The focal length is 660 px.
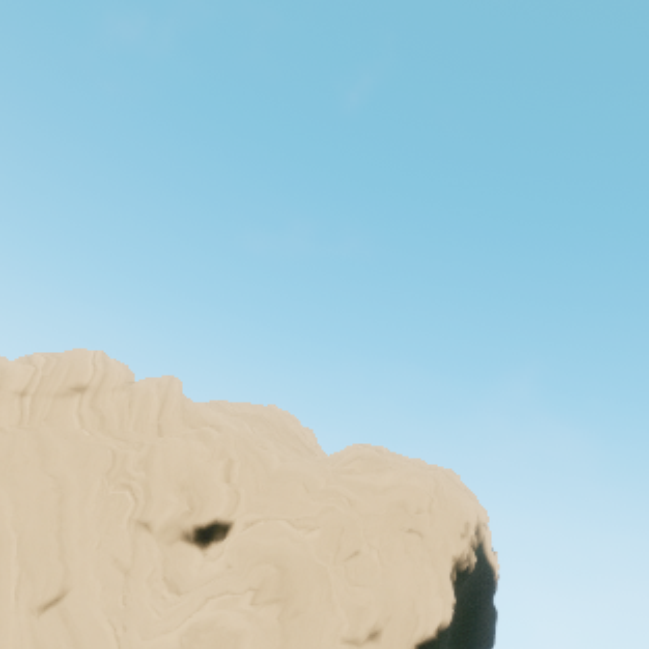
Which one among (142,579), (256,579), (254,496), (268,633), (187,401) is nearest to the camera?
(268,633)

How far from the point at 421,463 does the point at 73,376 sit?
2301cm

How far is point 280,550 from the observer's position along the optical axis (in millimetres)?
34318

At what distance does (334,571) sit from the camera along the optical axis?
33.9m

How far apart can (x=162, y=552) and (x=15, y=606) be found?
22.9 feet

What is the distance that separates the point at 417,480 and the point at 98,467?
694 inches

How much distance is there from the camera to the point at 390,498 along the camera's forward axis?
38.3 meters

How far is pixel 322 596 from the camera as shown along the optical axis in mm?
32629

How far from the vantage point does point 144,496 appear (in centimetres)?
3818

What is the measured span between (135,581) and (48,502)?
597 centimetres

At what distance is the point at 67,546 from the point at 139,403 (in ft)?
36.5

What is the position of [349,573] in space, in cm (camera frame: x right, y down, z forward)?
(150, 1196, 3415)

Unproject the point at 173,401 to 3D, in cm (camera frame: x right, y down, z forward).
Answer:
(-945, 478, 4573)

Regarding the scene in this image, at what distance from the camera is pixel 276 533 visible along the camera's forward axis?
35.7 meters

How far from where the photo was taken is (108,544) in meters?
36.3

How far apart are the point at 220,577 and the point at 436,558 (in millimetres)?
10763

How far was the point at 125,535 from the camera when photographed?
36.7 meters

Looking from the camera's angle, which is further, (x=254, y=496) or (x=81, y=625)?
(x=254, y=496)

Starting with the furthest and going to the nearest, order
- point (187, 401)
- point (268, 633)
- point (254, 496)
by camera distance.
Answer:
point (187, 401) → point (254, 496) → point (268, 633)

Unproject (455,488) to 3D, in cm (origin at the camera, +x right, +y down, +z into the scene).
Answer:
(851, 1023, 4269)

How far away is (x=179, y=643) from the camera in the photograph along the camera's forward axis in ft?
104

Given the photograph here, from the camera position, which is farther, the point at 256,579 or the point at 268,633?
the point at 256,579

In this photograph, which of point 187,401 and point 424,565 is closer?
point 424,565
